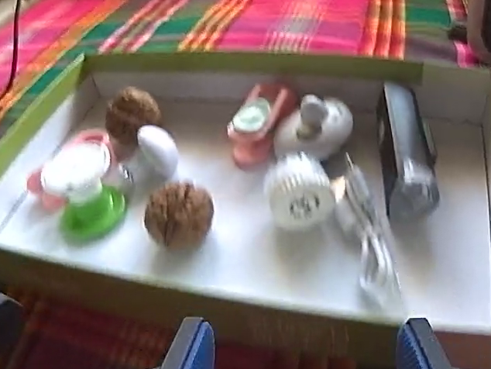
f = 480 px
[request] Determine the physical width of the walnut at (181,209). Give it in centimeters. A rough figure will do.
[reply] About 3 centimeters
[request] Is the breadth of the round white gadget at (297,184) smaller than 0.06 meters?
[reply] Yes
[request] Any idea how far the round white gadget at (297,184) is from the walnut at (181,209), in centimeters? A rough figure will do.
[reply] About 5 centimeters
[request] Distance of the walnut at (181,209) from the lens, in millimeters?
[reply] About 187 millimeters
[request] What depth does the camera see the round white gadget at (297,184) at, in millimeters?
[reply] About 185 millimeters
